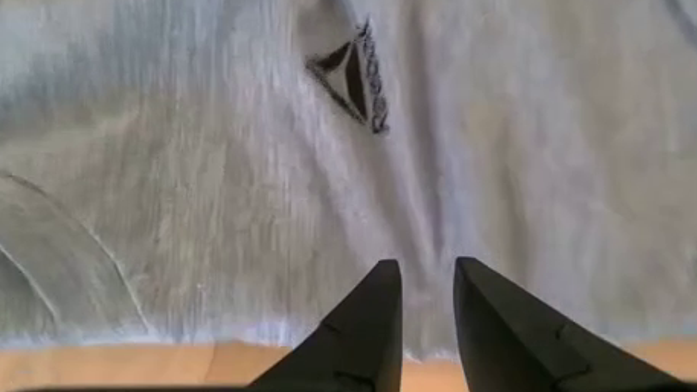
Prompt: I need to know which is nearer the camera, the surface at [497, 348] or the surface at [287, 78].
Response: surface at [497, 348]

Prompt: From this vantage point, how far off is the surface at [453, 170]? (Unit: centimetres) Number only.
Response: 17.2

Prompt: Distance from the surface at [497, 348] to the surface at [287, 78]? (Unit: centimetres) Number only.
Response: 12.1

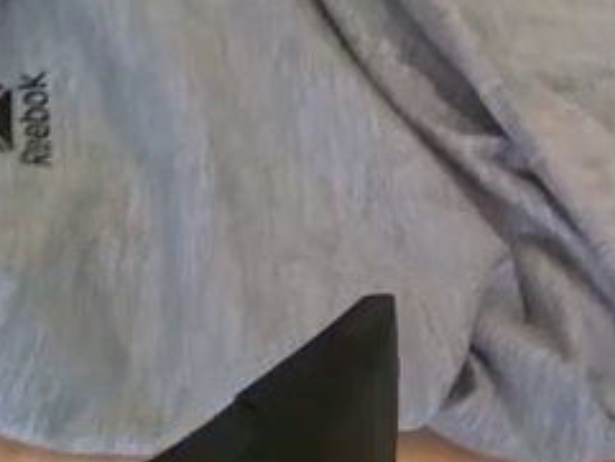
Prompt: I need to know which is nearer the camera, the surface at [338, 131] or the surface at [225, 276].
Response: surface at [225, 276]

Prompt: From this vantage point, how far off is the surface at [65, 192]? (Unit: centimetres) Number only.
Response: 23.3

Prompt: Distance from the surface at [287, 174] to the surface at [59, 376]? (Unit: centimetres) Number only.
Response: 8.5

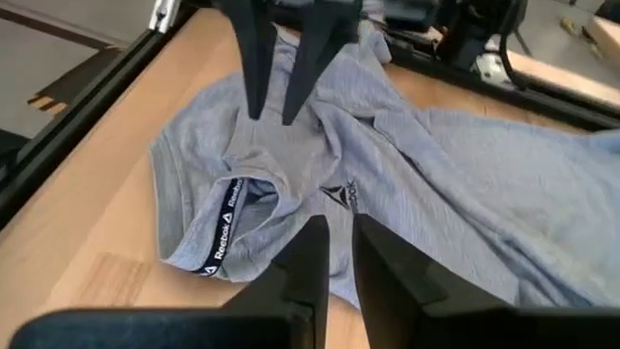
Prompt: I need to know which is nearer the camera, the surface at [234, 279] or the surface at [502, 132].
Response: surface at [234, 279]

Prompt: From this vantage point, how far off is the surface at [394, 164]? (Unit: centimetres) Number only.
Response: 34.5

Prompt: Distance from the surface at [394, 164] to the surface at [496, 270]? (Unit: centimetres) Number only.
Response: 12.1

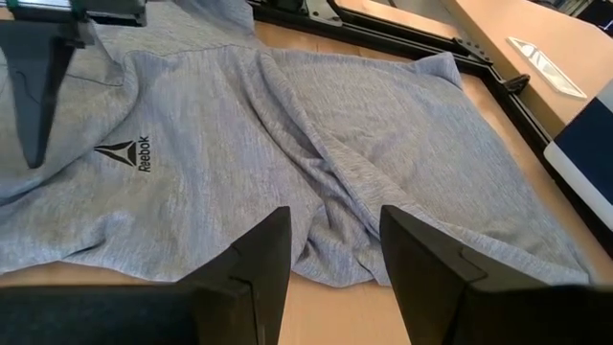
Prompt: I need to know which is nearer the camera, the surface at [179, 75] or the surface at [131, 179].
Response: surface at [131, 179]

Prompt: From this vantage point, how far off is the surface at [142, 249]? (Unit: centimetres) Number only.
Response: 18.9

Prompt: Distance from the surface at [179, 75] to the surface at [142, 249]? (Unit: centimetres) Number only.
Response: 15.8

